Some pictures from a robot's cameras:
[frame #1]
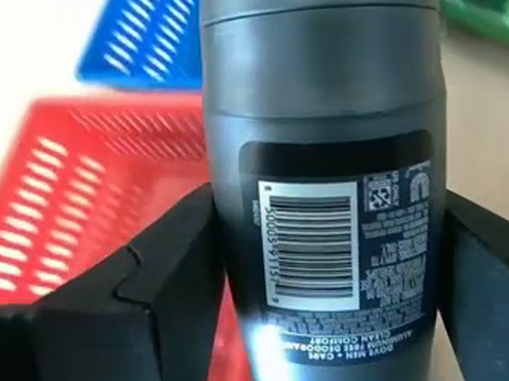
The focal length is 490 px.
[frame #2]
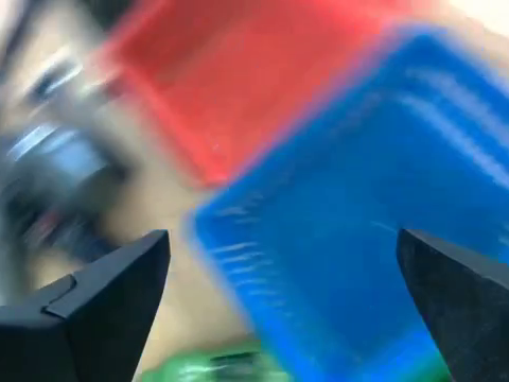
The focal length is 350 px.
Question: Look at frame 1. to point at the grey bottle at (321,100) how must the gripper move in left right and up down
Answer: 0.4 centimeters left / 3.3 centimeters up.

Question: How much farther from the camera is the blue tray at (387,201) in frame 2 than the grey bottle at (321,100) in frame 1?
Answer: 13.3 centimeters.

